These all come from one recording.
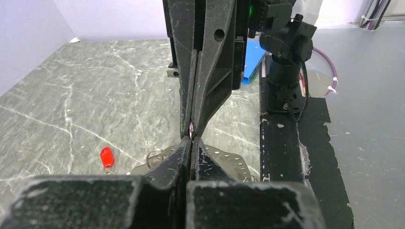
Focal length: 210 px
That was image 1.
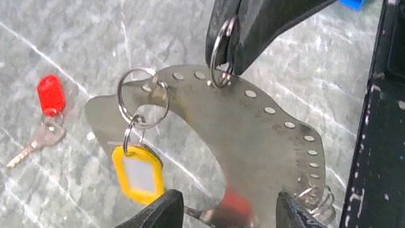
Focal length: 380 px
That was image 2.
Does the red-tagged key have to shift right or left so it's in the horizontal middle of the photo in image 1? right
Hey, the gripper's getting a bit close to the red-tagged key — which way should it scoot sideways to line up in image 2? left
